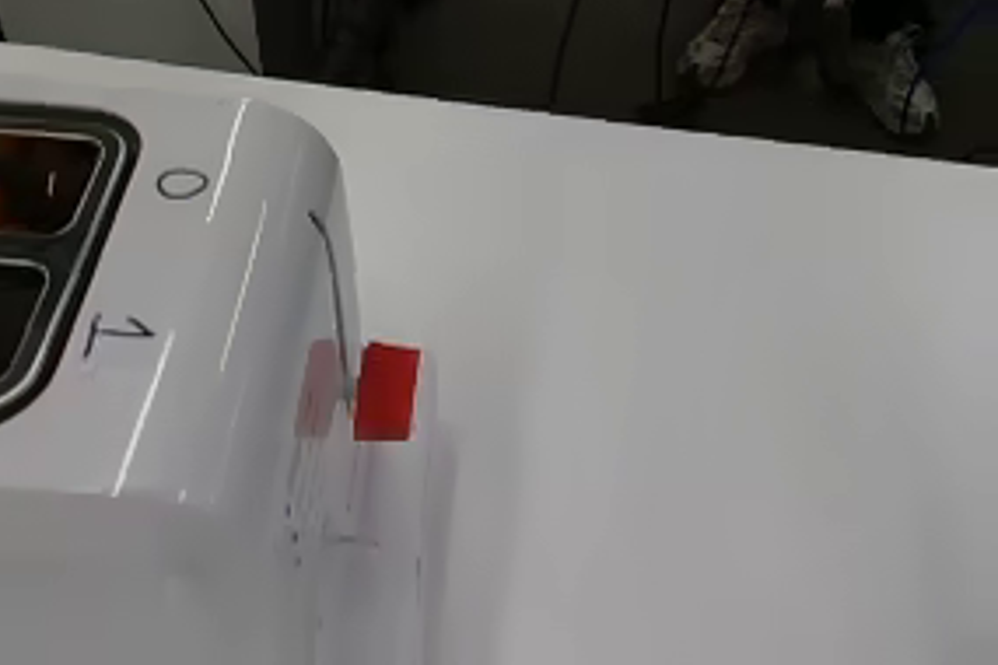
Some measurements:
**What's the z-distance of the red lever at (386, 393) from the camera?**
The red lever at (386, 393) sits about 12.0 in away.

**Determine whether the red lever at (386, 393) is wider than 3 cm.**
Nope.

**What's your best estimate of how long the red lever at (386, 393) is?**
I make the red lever at (386, 393) about 1.1 in.

